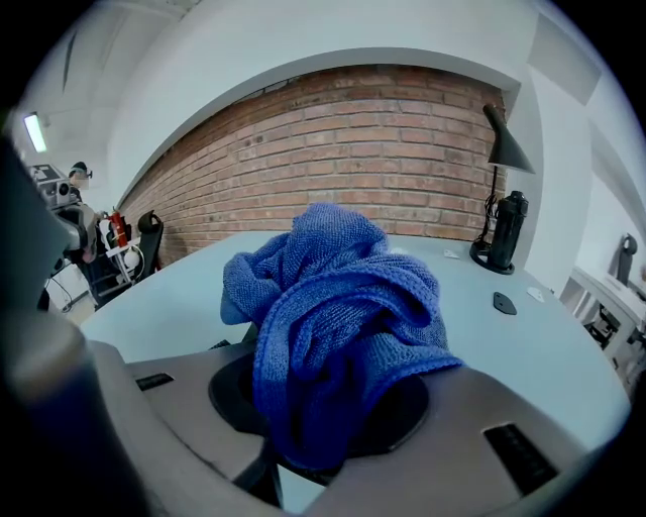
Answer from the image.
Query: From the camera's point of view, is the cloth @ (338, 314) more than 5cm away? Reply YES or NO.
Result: YES.
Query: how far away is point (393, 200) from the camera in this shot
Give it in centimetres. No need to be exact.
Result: Approx. 54cm.
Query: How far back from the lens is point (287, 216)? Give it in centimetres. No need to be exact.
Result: Approx. 69cm.
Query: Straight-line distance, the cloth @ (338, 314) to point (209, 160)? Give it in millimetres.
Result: Approx. 1101mm.
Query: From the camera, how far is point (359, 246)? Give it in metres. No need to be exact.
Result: Approx. 0.10m.
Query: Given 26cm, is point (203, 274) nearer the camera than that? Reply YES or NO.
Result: NO.
